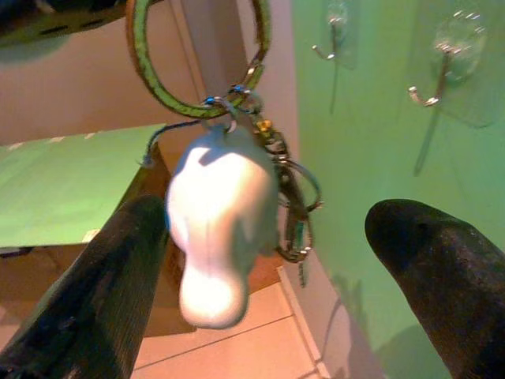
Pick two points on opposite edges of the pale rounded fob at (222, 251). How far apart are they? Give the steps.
Real span ≈ 4.9 cm
Edge pixels: (222, 129), (222, 328)
Apparent span = 328 - 129 = 199 px
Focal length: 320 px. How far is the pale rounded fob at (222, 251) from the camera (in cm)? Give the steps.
Depth = focal length * real span / apparent span = 320 * 4.9 / 199 = 7.9 cm
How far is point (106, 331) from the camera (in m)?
0.062
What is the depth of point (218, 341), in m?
0.912
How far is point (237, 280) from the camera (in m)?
0.075
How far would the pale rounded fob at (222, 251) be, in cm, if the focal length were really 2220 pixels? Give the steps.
Depth = focal length * real span / apparent span = 2220 * 4.9 / 199 = 54.7 cm
